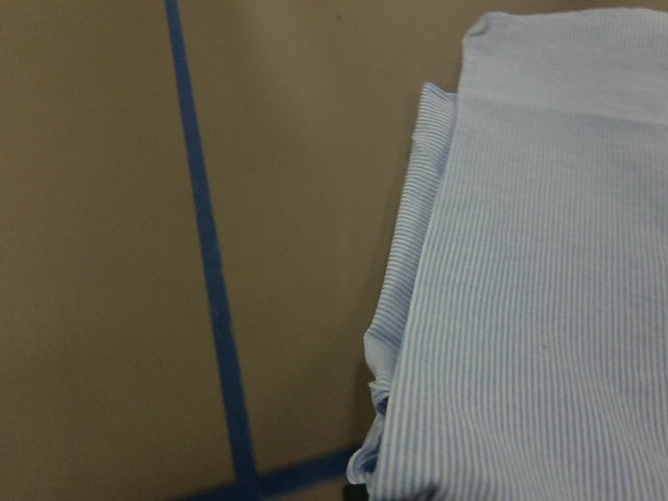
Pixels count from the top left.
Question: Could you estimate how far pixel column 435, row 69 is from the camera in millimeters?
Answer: Somewhere near 323mm.

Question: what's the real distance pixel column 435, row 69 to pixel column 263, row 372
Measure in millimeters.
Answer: Somewhere around 227mm.

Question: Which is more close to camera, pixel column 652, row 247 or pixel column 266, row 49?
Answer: pixel column 652, row 247

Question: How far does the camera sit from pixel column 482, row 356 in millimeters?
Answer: 210mm or so.

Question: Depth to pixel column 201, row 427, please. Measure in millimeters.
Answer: It's about 214mm away.

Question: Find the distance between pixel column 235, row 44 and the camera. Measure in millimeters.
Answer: 350mm from the camera.

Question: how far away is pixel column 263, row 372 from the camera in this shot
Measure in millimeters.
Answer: Around 225mm.

